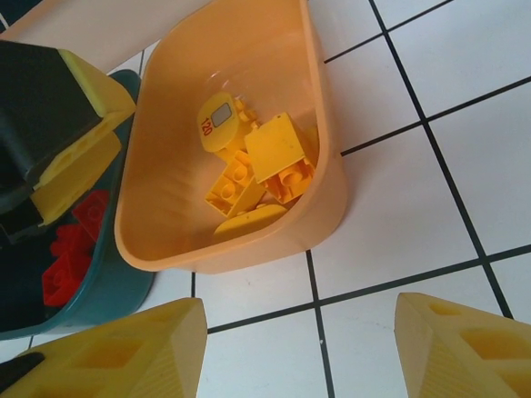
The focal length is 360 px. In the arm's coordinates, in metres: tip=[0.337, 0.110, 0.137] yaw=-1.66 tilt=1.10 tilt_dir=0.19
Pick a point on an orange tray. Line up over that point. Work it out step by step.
Orange tray: pixel (249, 45)
Spot straight below the gripper: (411, 361)
Gap right in the picture ≈ -0.099 m
Gap up in the picture ≈ 0.283 m
Picture right, in the arm's axes = (cos(yaw), sin(yaw)) = (cos(-1.66), sin(-1.66)) = (-0.089, -0.996)
Picture up, in the arm's axes = (-sin(yaw), cos(yaw)) = (0.996, -0.089)
Move = gap right × picture right + gap up × picture up = -0.099 × (-0.089, -0.996) + 0.283 × (0.996, -0.089) = (0.291, 0.073) m
Goal = tip + move = (0.337, 0.110) + (0.291, 0.073) = (0.628, 0.183) m
Length of the move = √(0.291² + 0.073²) = 0.300 m
Lined up before the move (within 0.02 m)? 0.300 ≥ 0.02, so no
